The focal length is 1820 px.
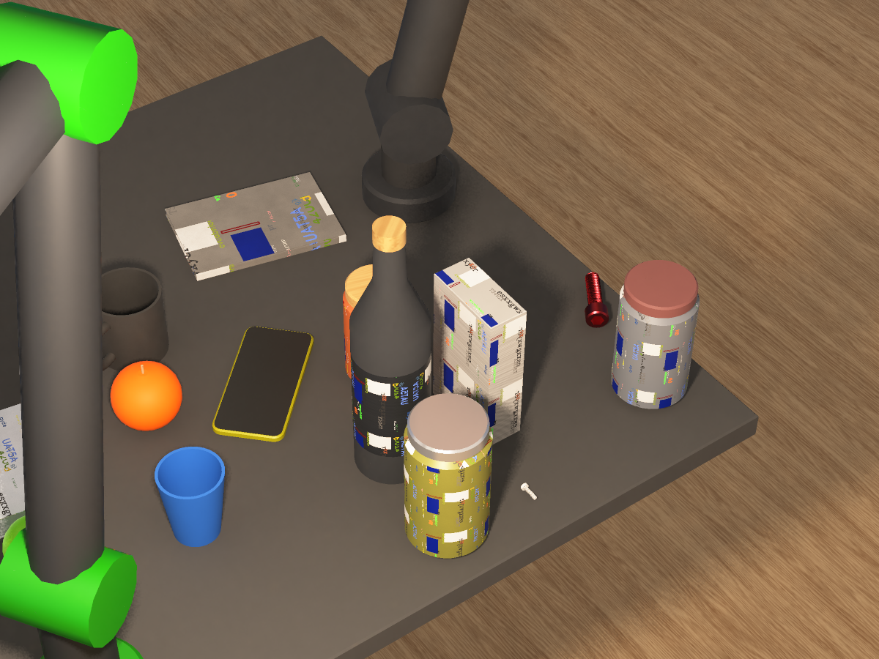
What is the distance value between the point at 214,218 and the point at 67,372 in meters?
0.73

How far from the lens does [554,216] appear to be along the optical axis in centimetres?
346.7

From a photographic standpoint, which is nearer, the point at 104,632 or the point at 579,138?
the point at 104,632

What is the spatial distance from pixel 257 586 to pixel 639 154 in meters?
2.08

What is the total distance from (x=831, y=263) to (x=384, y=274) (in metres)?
1.92

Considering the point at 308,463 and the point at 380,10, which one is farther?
the point at 380,10

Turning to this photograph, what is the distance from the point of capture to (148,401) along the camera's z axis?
1.79m

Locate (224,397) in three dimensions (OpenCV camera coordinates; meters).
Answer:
(-0.219, 0.069, 1.856)

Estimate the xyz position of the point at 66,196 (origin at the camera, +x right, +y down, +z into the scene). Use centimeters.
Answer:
(-25.8, -9.2, 126.0)

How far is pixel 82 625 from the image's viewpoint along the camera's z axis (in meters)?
1.44

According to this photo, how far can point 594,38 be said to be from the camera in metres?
3.89

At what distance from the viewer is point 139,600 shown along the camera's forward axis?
168.1 cm

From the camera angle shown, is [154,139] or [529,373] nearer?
[529,373]

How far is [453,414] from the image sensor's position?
5.400 feet

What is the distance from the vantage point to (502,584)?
283.4cm

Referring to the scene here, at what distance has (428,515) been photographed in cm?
167.5

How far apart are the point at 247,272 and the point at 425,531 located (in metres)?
0.45
